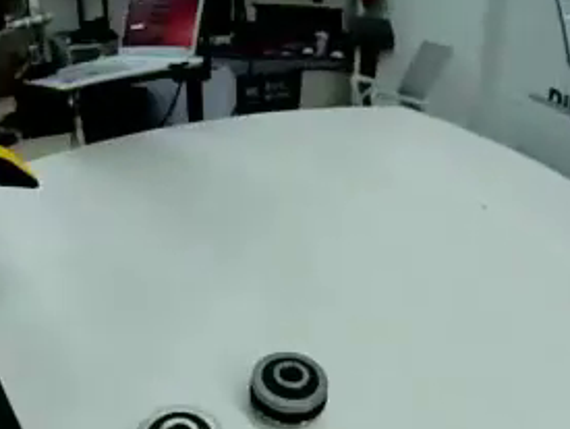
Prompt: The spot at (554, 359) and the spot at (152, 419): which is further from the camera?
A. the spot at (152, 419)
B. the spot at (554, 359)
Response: B

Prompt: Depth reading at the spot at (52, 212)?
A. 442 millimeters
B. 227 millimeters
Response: A

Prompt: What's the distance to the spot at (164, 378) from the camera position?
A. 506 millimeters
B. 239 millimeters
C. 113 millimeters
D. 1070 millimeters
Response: B

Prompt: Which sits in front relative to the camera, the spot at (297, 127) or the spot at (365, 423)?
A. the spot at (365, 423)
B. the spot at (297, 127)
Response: A

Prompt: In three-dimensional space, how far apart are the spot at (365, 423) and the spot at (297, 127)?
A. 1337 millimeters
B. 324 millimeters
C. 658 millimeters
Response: C

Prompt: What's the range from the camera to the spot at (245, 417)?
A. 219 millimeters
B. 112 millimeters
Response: A

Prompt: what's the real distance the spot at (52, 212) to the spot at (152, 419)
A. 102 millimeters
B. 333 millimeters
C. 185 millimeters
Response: B

